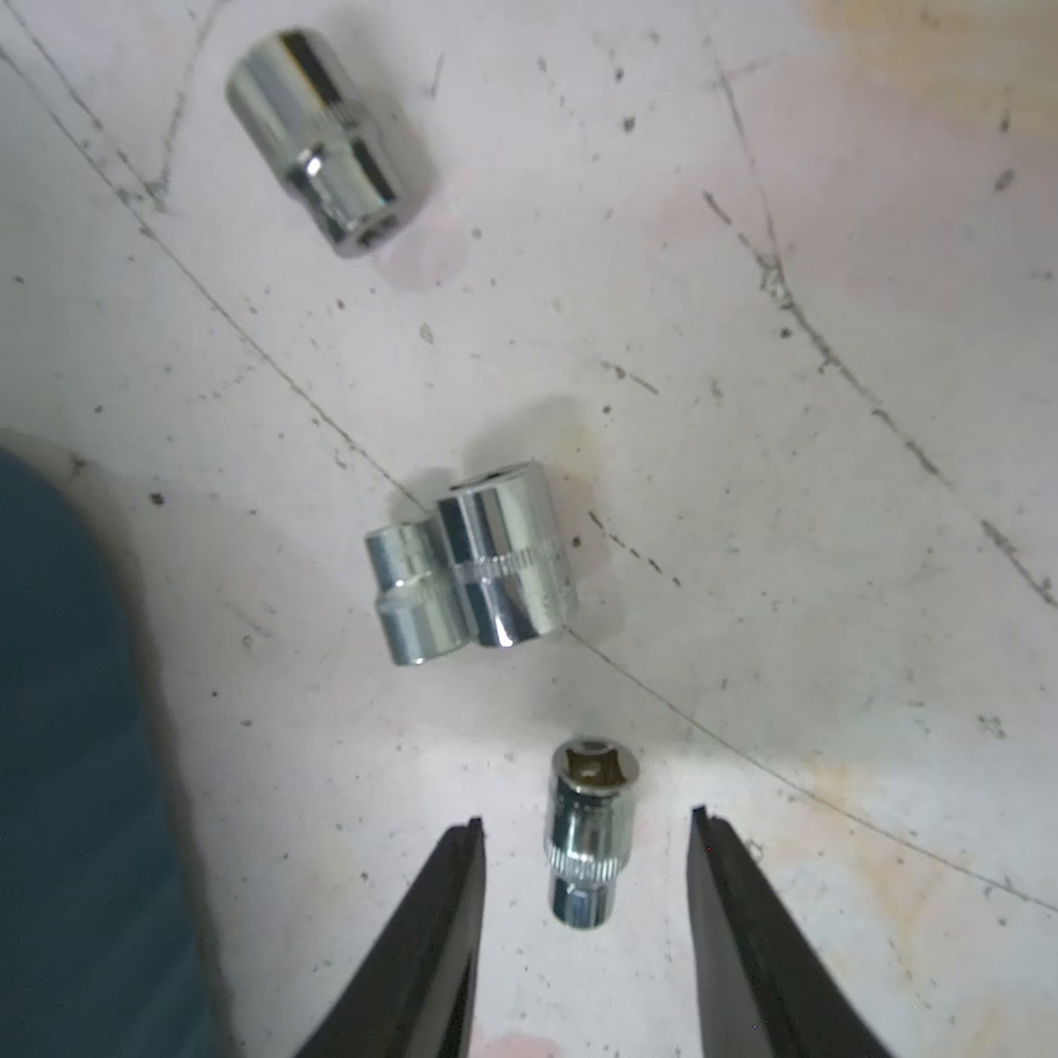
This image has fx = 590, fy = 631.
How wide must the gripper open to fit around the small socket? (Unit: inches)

The physical width of the small socket comes out to 0.6 inches.

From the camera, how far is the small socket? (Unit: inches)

In camera coordinates, the small socket has a depth of 4.2 inches.

